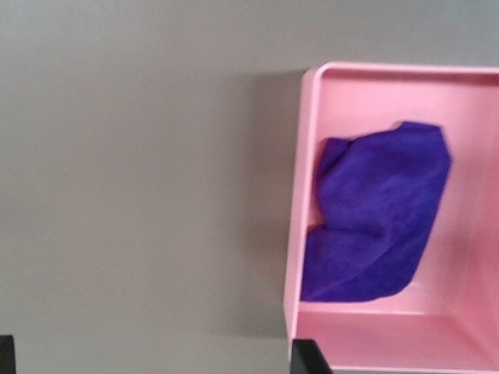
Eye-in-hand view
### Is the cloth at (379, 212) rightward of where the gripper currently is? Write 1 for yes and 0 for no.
1

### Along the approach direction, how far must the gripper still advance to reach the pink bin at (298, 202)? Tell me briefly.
Around 0.340 meters forward.

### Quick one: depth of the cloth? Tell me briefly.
0.526 meters.

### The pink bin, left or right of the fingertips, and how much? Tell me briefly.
Around 0.132 meters right.

